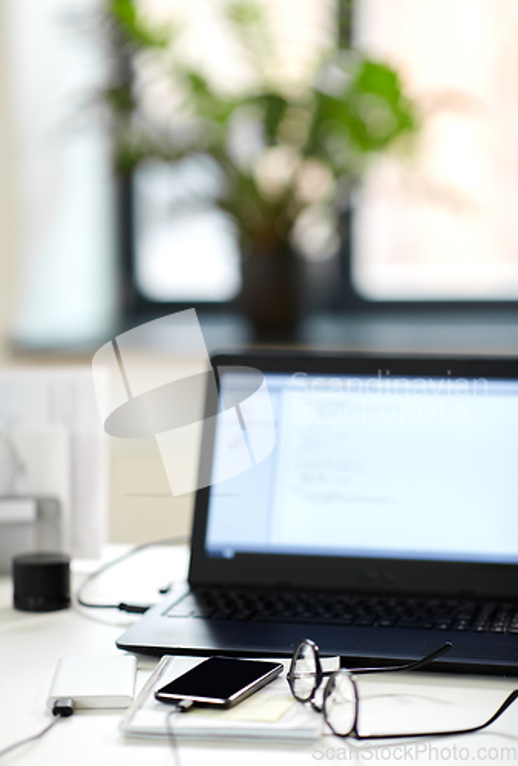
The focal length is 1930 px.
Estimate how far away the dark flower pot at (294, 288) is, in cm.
317.8
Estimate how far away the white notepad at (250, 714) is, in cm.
162.5
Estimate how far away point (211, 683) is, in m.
1.67
